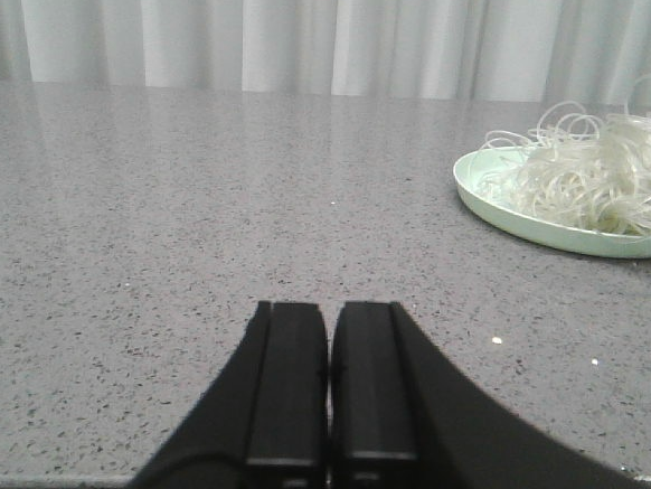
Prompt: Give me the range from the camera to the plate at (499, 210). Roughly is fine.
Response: Depth: 36cm.

